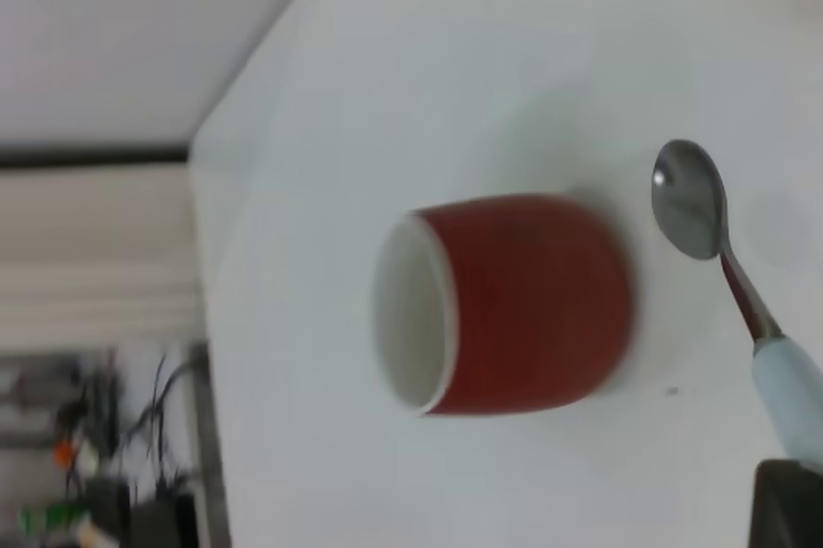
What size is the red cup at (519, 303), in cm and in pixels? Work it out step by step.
Real size ≈ 10.8 cm
Opposite edges: (376, 319), (630, 291)
Size in the image = sqrt((630 - 376)^2 + (319 - 291)^2) = 256 px
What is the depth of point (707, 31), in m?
0.347
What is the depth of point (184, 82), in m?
0.823
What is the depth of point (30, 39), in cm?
71.8
